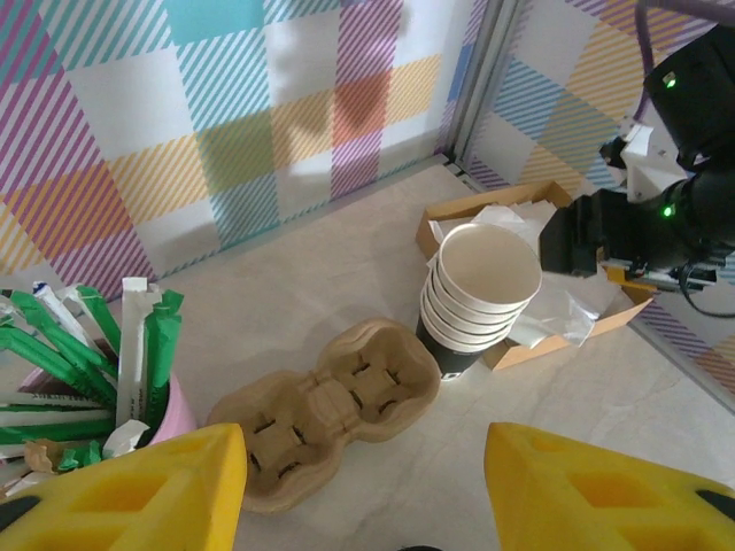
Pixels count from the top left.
**Is the point at 636,88 less than 390 mm away from where the picture was taken? Write 1 for yes and 0 for no.**
0

**Which is farther away in this picture, the point at 281,274 or the point at 677,251?**
The point at 281,274

**Given the point at 472,125 and the point at 31,379, return the one closer to the camera.**
The point at 31,379

**Q: distance between the point at 472,125 and the point at 636,88?**
242 mm

**Let me know the depth of the point at 609,396.**
511 mm

**Give me the depth of the point at 650,354.**
551 mm

**Measure the straight-line distance from the point at 677,251 to the point at 31,379.**
456 mm

**Give me the direct distance from the point at 650,354 to the point at 609,396.**
93 mm

